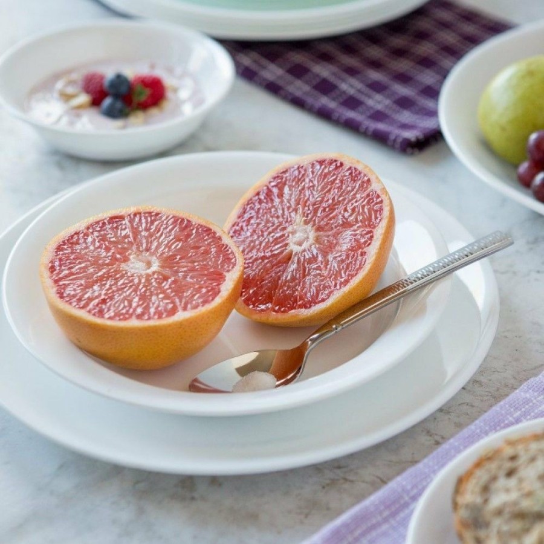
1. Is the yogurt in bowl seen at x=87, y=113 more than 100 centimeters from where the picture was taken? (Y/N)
N
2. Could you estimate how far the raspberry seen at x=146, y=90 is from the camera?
76.6 centimeters
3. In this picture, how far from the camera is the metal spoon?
55.3 centimeters
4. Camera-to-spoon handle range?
55.7 centimeters
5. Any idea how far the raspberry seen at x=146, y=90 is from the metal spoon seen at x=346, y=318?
27.8 centimeters
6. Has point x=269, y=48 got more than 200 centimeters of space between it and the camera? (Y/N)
N
